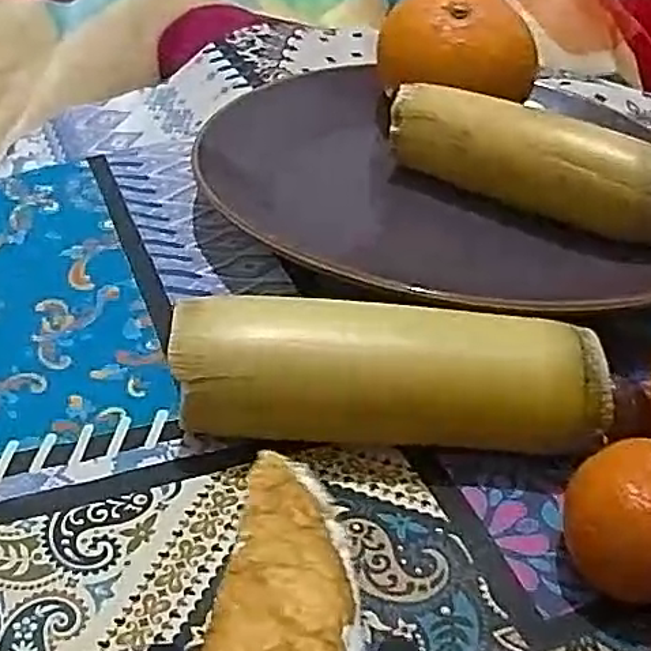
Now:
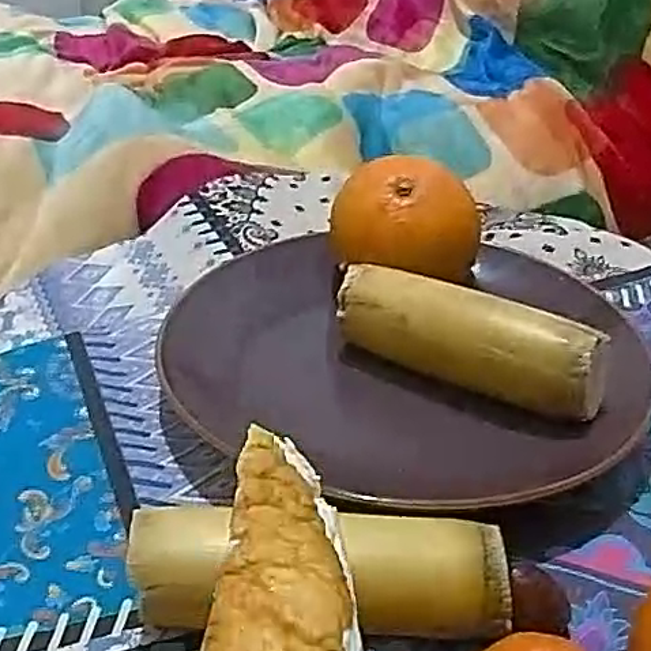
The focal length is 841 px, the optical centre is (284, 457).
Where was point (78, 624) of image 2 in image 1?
[104, 435]
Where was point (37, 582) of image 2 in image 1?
[56, 392]
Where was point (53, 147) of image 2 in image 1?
[66, 7]
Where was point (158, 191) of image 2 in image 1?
[180, 39]
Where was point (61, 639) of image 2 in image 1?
[85, 452]
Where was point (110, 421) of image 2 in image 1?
[140, 233]
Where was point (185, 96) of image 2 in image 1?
out of view
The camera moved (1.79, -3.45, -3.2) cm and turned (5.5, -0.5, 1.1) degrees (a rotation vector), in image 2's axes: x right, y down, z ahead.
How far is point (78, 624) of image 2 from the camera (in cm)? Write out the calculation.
Match in image 1: (104, 435)
Lens distortion: too large to triangulate
Depth ≈ 24.4 cm
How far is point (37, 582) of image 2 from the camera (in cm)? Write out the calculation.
Match in image 1: (56, 392)
Lens distortion: too large to triangulate
Depth ≈ 25.6 cm
